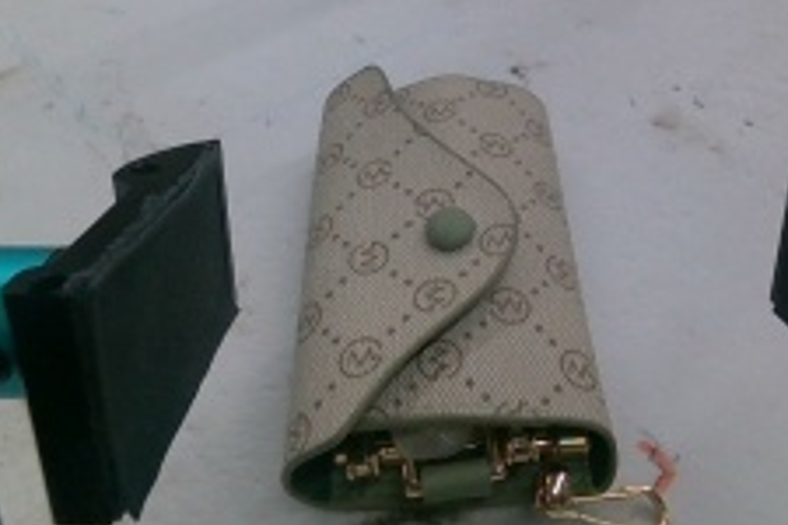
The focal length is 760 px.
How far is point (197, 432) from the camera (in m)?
0.161
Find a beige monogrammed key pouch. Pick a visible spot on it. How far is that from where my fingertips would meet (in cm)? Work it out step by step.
Where the fingertips would meet: pixel (502, 229), depth ≈ 11.4 cm
Beige monogrammed key pouch: pixel (450, 414), depth ≈ 13.6 cm
Forward = object depth − fingertip depth = 13.6 − 11.4 = 2.2 cm
Right of the fingertips ≈ -0.7 cm
Down from the fingertips ≈ 3.5 cm
Straight-line distance = √(forward² + right² + down²) = √(2.2² + (-0.7)² + 3.5²) = 4.2 cm
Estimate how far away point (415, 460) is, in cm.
14.1
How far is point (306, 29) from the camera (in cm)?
27.6
